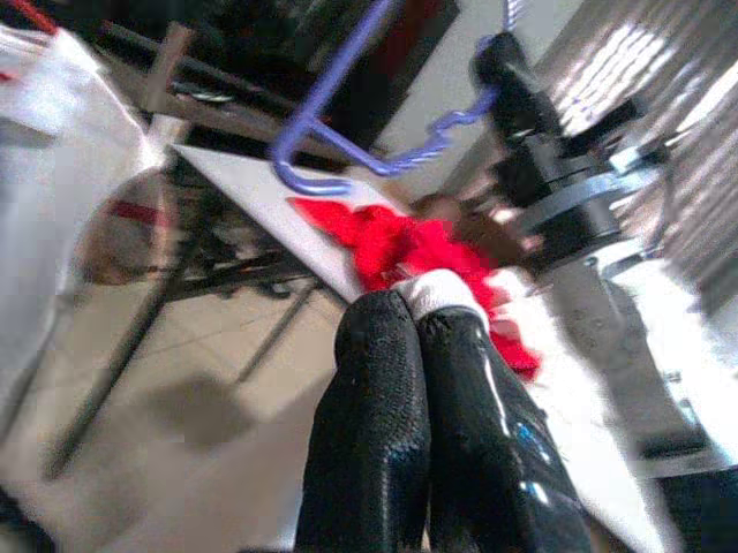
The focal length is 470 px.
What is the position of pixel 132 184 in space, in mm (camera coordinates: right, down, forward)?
(-231, -91, 451)

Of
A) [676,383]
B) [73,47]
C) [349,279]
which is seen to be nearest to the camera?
[676,383]

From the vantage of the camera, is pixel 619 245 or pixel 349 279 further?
pixel 349 279

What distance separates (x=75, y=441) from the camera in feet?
2.720

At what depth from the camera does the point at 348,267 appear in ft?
2.159

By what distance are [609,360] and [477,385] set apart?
0.227 m

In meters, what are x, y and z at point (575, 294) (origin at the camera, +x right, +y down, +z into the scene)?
(0.114, 0.008, 0.266)

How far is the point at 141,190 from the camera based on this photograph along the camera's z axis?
456 mm

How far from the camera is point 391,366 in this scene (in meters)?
0.068

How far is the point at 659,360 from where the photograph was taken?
9.59 inches

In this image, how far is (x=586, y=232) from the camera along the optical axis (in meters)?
0.263

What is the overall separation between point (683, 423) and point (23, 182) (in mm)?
539

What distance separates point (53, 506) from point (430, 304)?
41.24 inches

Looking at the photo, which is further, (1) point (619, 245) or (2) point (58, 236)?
(2) point (58, 236)

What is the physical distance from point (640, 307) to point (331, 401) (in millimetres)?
232

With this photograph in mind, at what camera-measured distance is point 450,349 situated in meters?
0.073

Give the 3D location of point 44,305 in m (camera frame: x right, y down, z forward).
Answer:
(-0.343, 0.027, 0.490)

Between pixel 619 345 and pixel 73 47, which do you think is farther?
pixel 73 47

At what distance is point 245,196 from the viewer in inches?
25.42

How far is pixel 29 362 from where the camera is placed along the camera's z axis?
52.5 cm

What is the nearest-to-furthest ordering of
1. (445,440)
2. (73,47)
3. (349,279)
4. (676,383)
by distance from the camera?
1. (445,440)
2. (676,383)
3. (73,47)
4. (349,279)

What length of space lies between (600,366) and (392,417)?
9.38 inches

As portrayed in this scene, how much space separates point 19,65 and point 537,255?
0.426 meters
